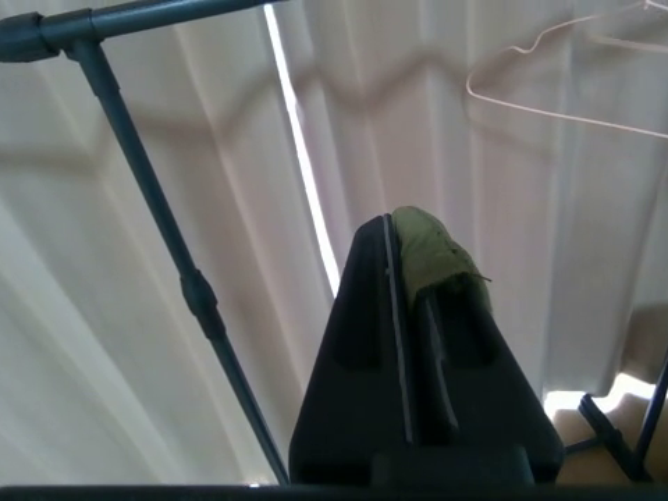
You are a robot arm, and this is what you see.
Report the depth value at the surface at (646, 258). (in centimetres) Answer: 91 cm.
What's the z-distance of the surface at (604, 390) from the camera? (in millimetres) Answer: 1141 mm.
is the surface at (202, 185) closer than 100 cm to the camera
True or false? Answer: True.
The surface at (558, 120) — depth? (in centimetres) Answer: 68 cm.
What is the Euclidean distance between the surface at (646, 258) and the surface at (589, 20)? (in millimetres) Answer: 528 mm.
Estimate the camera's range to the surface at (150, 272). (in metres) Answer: 0.74 m.
